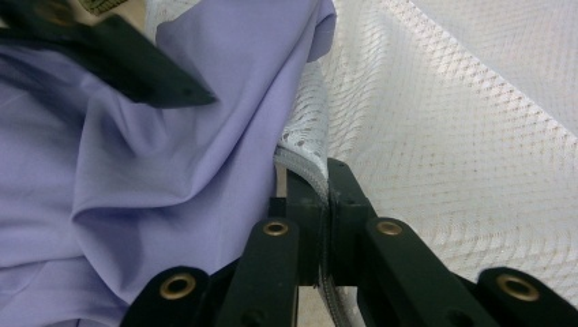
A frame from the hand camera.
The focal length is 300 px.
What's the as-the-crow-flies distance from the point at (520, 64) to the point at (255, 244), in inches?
Around 9.7 inches, point to point.

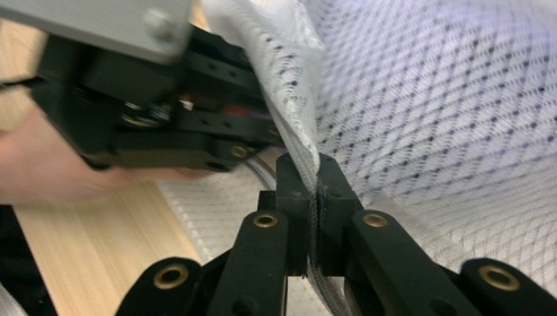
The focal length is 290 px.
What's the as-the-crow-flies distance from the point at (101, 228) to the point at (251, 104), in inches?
Around 6.2 inches, point to point.

